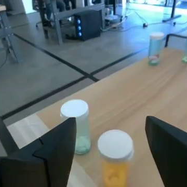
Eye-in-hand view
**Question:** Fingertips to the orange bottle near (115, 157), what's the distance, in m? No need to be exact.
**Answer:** ~0.03 m

